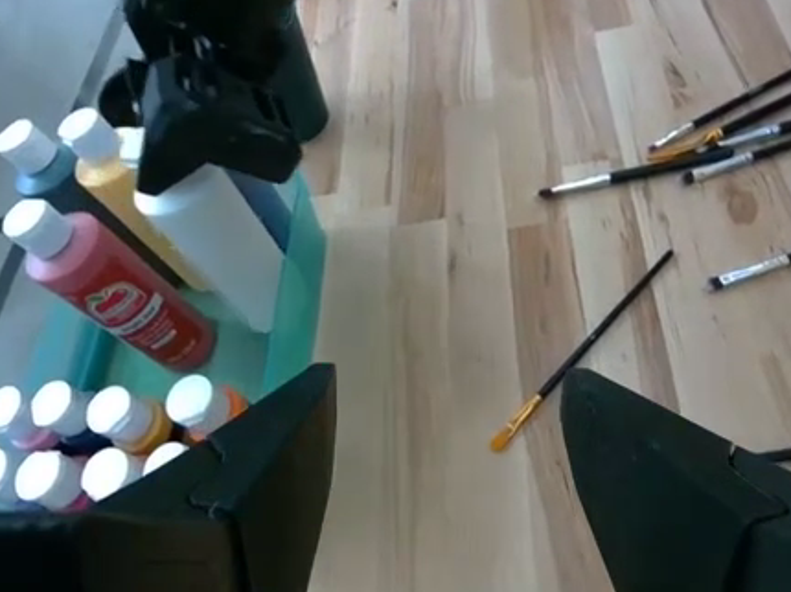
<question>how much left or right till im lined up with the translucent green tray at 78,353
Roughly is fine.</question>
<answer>left 0.25 meters</answer>
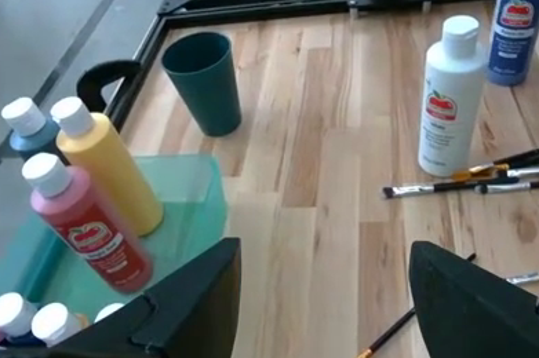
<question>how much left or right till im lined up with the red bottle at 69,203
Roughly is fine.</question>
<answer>left 0.17 meters</answer>
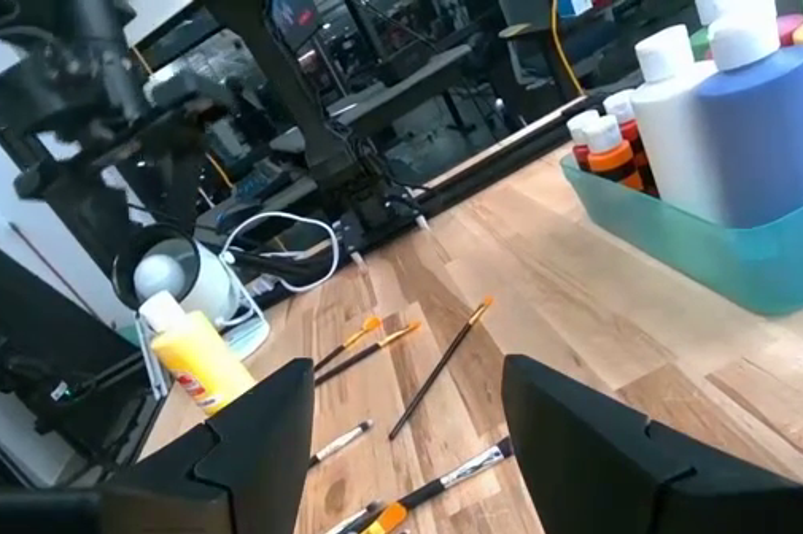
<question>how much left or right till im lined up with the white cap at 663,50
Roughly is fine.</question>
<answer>right 0.16 meters</answer>
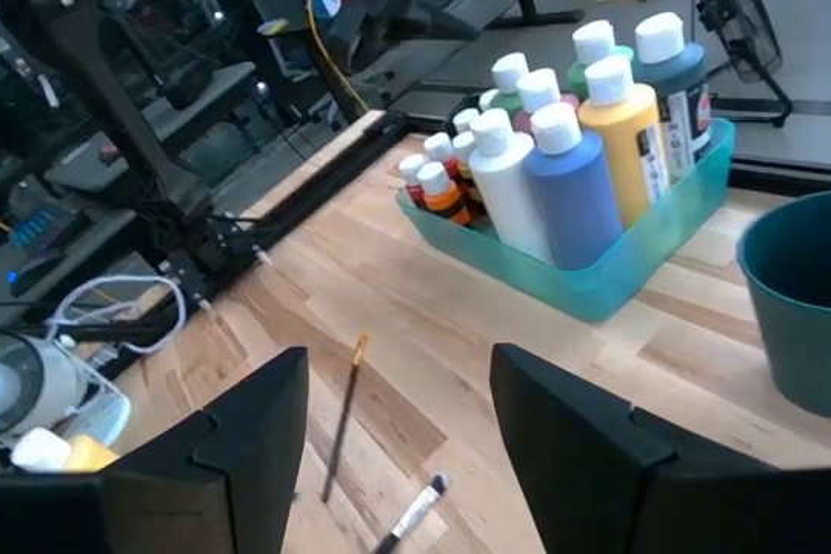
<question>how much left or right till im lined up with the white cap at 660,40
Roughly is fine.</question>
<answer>right 0.19 meters</answer>
